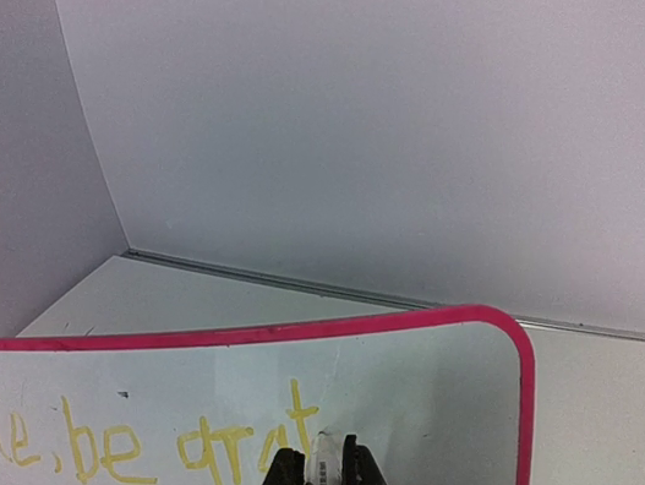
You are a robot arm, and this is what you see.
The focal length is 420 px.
- Is it the case that the point at 105,421 is closer to the camera than the point at 98,110? (yes/no)
- yes
- Measure the straight-line distance from the point at 105,421 to the point at 127,53.
- 601 millimeters
- What's the camera's distance to the point at 255,414?
- 155 millimeters
- Which one is more in the foreground, the point at 3,436 or the point at 127,53?
- the point at 3,436
- Hey, which is nearer the camera, the point at 231,65 or the point at 10,477?
- the point at 10,477
